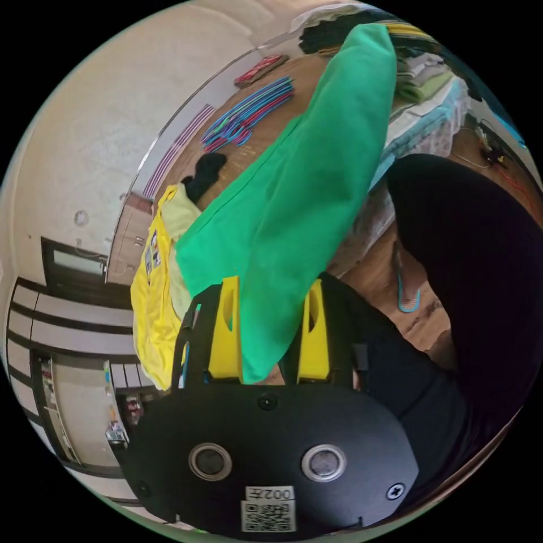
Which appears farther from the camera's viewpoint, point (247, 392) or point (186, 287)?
point (186, 287)

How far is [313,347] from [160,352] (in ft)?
1.61

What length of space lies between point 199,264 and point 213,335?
247 mm

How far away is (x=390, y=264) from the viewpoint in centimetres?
61.1

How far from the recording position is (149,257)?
1.874ft

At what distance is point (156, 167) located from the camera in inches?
51.27

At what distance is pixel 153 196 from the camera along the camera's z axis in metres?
1.50

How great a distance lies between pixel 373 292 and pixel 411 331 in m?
0.26

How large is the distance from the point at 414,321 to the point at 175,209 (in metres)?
1.03

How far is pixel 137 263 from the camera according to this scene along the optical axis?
1.63 metres

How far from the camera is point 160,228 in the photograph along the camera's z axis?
460 millimetres

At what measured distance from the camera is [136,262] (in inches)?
63.83

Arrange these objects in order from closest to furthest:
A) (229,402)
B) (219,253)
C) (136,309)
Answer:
(229,402) → (219,253) → (136,309)

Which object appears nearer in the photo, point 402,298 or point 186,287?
point 186,287

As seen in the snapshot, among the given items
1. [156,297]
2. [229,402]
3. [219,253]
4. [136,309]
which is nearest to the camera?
[229,402]

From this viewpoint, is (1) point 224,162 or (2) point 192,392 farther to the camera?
(1) point 224,162

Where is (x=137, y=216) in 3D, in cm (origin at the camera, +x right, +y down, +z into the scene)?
(-151.0, -64.9, 129.3)

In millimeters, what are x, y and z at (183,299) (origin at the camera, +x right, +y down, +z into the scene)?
(-187, 49, 296)

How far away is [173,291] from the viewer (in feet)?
1.07

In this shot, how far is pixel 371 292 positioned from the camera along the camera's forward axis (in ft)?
2.13

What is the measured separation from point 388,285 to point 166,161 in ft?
7.72

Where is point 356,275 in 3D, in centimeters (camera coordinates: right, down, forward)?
(38.9, -0.1, 69.6)

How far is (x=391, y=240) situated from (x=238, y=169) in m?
0.70
